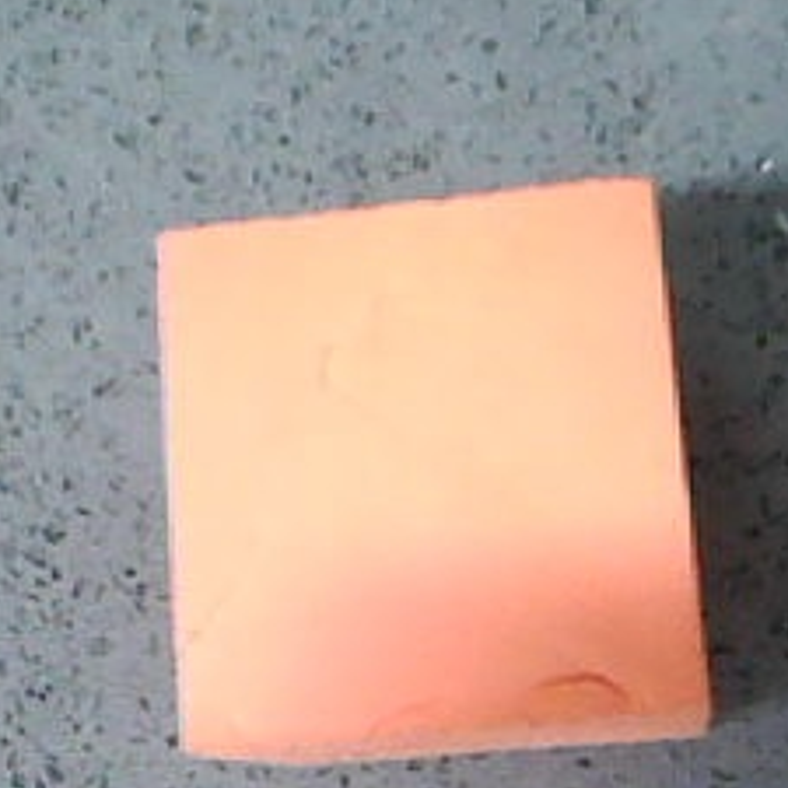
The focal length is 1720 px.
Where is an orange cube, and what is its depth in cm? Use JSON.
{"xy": [429, 492], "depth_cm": 19.7}
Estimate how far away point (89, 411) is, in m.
0.267
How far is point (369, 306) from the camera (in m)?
0.202
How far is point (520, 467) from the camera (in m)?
0.196
